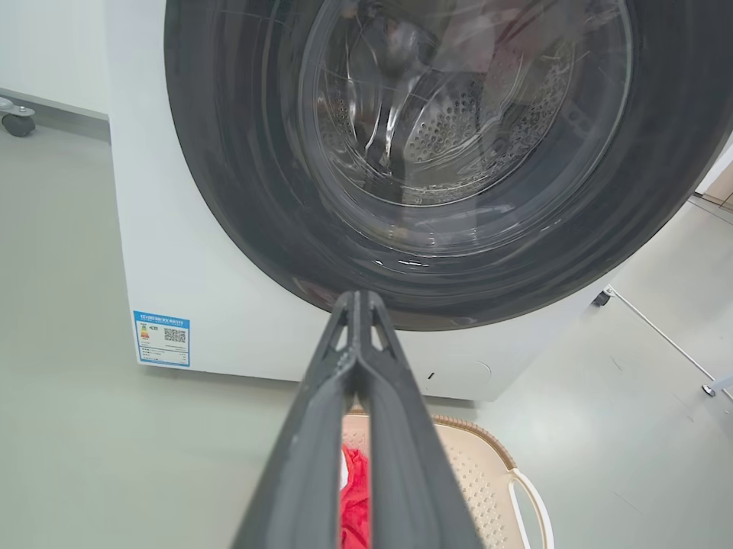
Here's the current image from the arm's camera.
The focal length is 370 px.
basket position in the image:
x=475, y=473
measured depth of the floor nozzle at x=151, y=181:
Not in the image
